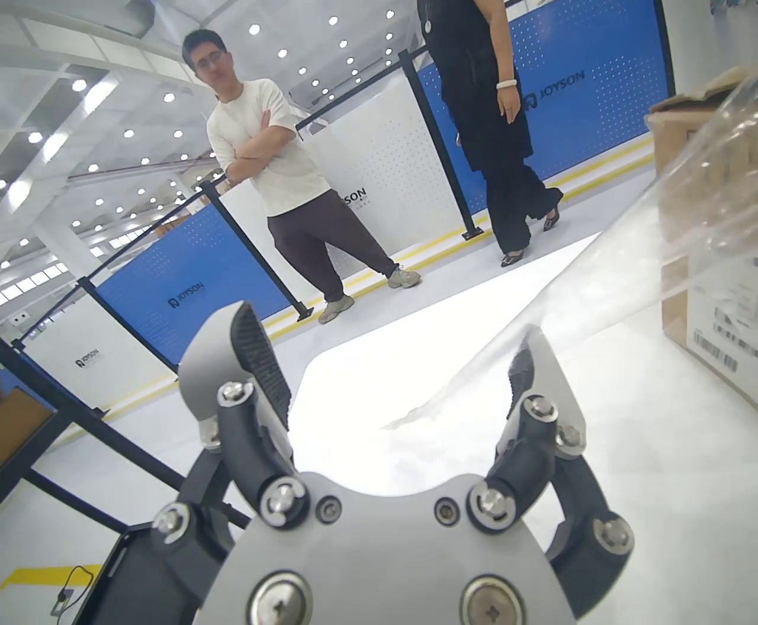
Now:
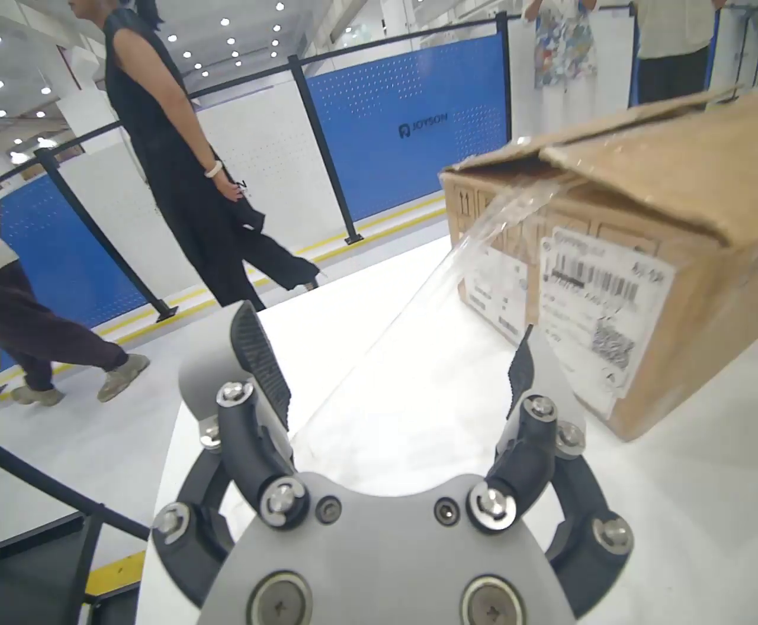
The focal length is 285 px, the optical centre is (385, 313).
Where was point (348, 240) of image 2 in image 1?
[466, 235]
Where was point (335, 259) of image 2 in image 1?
[452, 257]
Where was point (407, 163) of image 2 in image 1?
[536, 138]
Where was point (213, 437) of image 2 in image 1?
on the gripper
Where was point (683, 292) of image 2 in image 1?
out of view
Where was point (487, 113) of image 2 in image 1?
[636, 63]
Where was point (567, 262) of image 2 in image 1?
out of view
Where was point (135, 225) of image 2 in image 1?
hidden
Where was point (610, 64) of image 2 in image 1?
out of view
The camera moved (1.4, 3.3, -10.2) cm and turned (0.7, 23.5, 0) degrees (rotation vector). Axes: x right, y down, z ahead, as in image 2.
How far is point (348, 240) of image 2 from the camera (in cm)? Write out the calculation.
Match in image 1: (466, 235)
Lens distortion: small
Corrected for the turn = (466, 235) rotated by (-0.7, -23.5, 0) degrees = (347, 241)
Disparity in x = 347 - 348 = -1 px, too small to triangulate
Depth by eye ~ 217.6 cm
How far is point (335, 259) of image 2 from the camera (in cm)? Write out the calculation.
Match in image 1: (452, 257)
Lens distortion: small
Corrected for the turn = (452, 257) rotated by (-0.7, -23.5, 0) degrees = (333, 261)
Disparity in x = 333 - 335 = -2 px, too small to triangulate
Depth by eye ~ 202.6 cm
